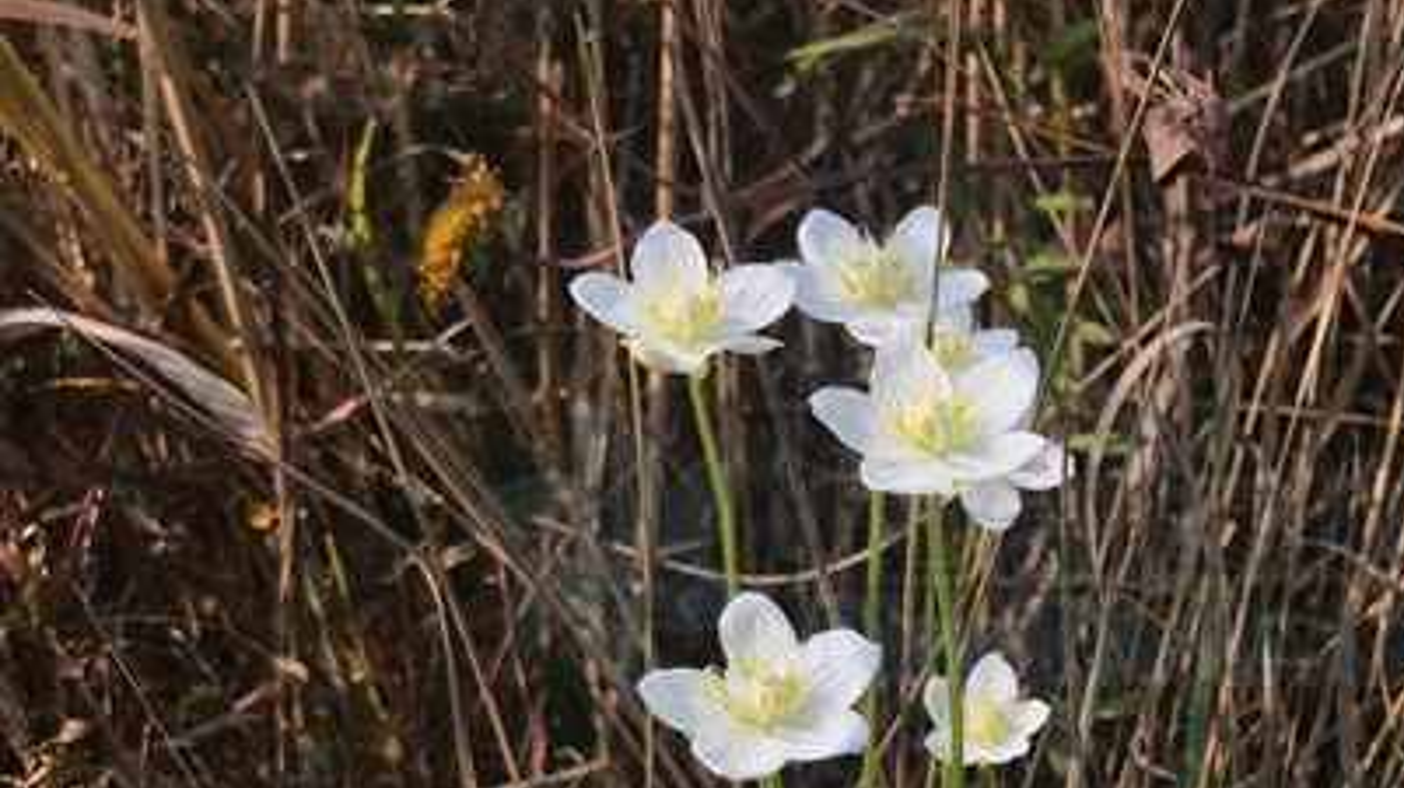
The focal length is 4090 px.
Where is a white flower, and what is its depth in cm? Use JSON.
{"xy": [947, 429], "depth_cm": 48.0}
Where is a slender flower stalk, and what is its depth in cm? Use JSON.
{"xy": [716, 481], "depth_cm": 47.4}
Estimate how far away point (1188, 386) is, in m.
0.61
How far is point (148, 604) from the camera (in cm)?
61.4
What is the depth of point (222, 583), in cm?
61.1
